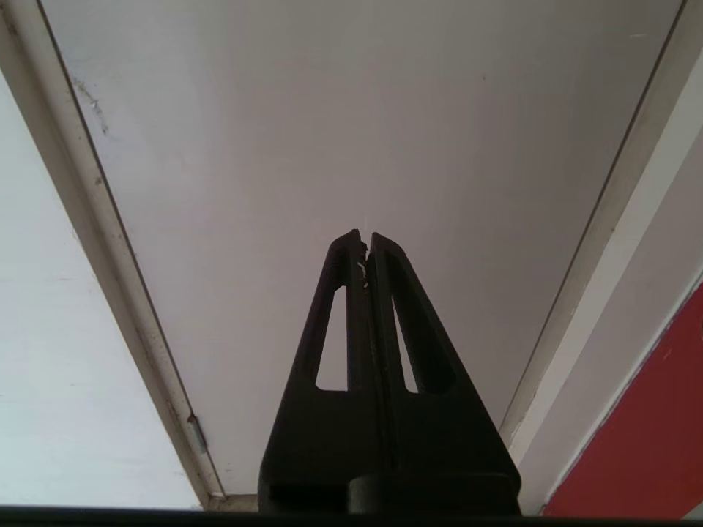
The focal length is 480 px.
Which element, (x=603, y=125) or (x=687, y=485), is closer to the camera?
(x=603, y=125)

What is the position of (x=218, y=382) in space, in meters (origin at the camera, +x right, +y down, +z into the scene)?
(-0.196, 0.175, 0.688)

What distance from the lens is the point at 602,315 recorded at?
580mm

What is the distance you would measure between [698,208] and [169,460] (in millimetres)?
809

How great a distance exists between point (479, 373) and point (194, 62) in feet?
1.84

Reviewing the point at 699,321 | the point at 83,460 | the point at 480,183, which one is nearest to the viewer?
the point at 480,183

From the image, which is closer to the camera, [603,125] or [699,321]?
[603,125]

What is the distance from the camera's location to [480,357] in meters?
0.69

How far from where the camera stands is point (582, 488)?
79.2cm

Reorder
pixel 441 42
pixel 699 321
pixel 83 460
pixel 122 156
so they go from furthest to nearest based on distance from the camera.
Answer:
pixel 83 460 > pixel 699 321 > pixel 122 156 > pixel 441 42

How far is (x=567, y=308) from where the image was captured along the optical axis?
24.62 inches

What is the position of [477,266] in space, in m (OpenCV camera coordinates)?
(0.147, 0.003, 0.569)

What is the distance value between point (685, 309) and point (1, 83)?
722 millimetres

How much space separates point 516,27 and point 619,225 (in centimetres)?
25.7

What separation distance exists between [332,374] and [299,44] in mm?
455

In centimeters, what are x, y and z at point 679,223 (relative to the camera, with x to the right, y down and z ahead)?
(32.8, -4.0, 49.3)

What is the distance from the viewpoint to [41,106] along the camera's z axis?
15.95 inches

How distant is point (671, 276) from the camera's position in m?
0.54

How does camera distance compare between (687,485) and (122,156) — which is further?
(687,485)

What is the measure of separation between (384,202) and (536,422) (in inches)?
18.67

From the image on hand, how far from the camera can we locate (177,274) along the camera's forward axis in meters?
0.55

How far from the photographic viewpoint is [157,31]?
14.86 inches

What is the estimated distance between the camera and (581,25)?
1.317 ft
